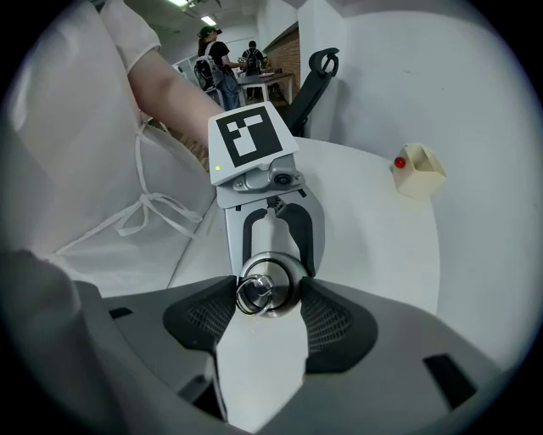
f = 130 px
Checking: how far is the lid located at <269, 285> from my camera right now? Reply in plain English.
The range from the camera to the lid located at <269, 285> is 8.5 centimeters.
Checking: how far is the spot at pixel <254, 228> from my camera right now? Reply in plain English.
The range from the camera to the spot at pixel <254, 228> is 28.0 centimeters.
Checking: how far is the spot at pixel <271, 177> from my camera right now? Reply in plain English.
The range from the camera to the spot at pixel <271, 177> is 11.8 centimeters.
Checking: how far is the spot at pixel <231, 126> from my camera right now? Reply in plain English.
The range from the camera to the spot at pixel <231, 126> is 9.9 centimeters.
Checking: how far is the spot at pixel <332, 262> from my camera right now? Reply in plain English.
The range from the camera to the spot at pixel <332, 262> is 21.9 centimeters.
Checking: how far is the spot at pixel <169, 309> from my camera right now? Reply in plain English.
The range from the camera to the spot at pixel <169, 309> is 3.9 centimeters.
